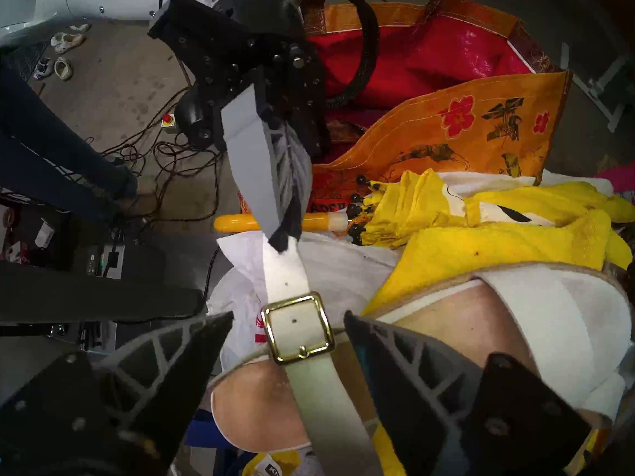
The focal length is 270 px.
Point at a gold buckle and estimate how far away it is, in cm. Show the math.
Location: (305, 353)
Endpoints: (267, 337), (327, 319)
Size in pixels = sqrt((327 - 267)^2 + (337 - 319)^2) = 63 px
Actual size ≈ 2.8 cm
Distance from the camera = focal length * actual size / size in pixels = 270 * 2.8 / 63 = 12.0 cm
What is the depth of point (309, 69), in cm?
14.5
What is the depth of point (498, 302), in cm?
13.1
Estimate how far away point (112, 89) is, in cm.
150.0
